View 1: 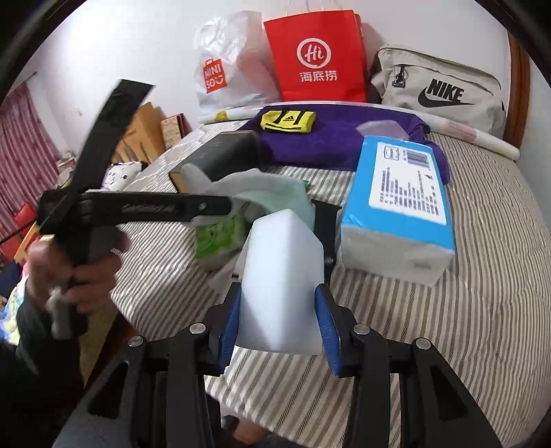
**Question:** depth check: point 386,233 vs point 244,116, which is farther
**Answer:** Point 244,116

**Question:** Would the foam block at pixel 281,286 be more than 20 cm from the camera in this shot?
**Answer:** No

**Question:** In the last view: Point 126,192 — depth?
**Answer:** About 11.0 cm

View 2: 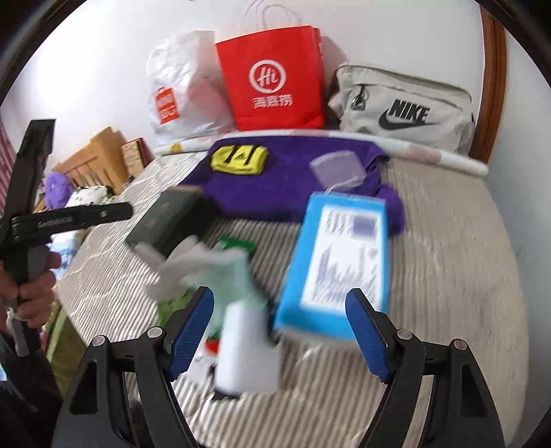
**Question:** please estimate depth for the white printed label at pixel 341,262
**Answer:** About 17.9 cm

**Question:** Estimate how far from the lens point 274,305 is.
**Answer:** About 22.4 cm

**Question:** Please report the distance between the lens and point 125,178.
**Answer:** About 83.3 cm

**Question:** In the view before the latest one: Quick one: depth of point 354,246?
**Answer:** About 15.4 cm

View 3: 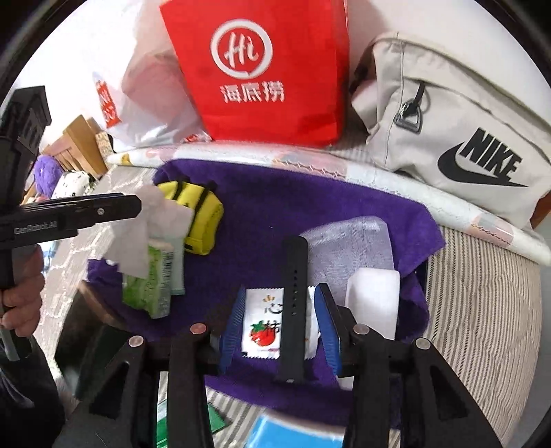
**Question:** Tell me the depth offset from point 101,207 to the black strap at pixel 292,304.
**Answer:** About 5.9 cm

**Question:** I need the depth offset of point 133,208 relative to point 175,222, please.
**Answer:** About -5.2 cm

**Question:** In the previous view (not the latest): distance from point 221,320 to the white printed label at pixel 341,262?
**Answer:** About 12.8 cm

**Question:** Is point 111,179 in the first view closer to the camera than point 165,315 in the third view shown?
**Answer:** No

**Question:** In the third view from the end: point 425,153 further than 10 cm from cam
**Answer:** Yes

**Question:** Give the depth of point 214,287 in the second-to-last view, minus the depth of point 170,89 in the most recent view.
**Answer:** -5.2 cm

